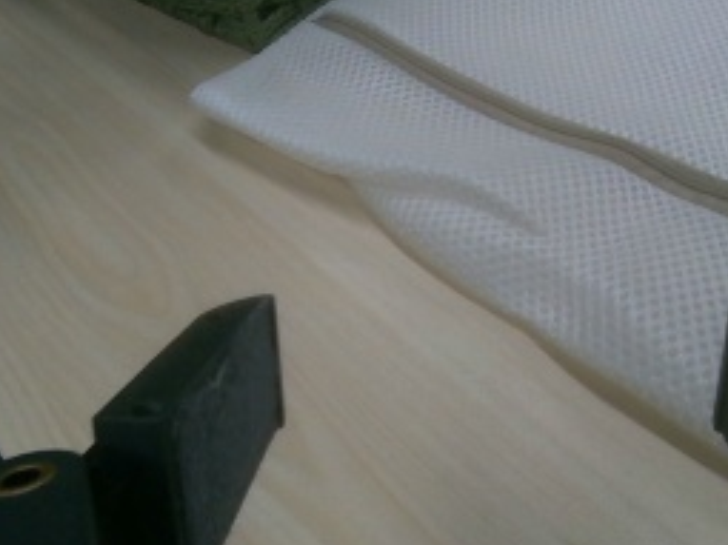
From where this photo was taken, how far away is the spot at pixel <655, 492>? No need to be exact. 154mm
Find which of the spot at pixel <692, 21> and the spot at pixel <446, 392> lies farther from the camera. the spot at pixel <692, 21>
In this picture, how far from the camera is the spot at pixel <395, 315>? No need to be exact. 201mm
